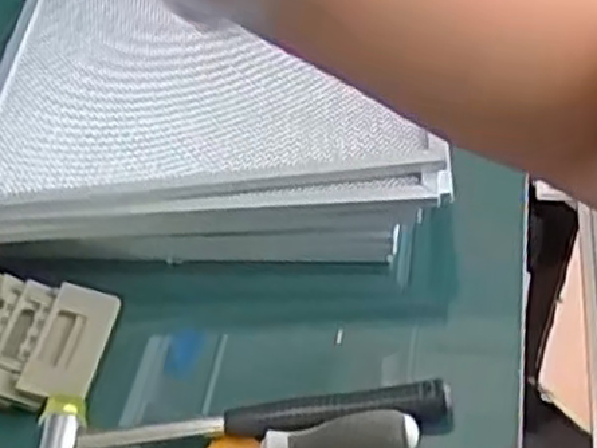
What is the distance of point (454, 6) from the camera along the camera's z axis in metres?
0.30

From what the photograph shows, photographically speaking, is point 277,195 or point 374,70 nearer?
point 374,70

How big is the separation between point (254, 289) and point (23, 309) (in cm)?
15.6

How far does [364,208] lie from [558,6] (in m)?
0.32

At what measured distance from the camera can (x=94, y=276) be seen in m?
0.72

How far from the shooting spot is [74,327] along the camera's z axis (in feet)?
2.14

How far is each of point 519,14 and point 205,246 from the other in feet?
1.31

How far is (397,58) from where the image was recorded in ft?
1.00

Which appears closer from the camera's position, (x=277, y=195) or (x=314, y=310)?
(x=277, y=195)

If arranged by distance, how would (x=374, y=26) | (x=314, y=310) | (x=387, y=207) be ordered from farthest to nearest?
1. (x=314, y=310)
2. (x=387, y=207)
3. (x=374, y=26)

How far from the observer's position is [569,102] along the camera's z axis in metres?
0.33

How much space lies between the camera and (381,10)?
290 mm

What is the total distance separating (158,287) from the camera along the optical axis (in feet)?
2.34

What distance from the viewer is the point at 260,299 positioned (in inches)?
28.01

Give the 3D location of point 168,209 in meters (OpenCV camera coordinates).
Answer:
(-0.085, -0.009, 0.648)

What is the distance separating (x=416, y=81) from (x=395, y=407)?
30.1 centimetres

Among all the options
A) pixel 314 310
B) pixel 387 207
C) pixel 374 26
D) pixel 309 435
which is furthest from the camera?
pixel 314 310

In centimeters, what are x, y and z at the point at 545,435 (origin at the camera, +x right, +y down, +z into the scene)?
(32.1, 27.5, 124.3)

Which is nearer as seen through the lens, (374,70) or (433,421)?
(374,70)

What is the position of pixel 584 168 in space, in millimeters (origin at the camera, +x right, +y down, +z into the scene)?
(105, -20, 349)

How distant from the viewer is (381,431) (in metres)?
0.55

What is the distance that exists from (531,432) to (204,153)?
70.6 centimetres

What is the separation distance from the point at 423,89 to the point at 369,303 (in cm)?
40.0
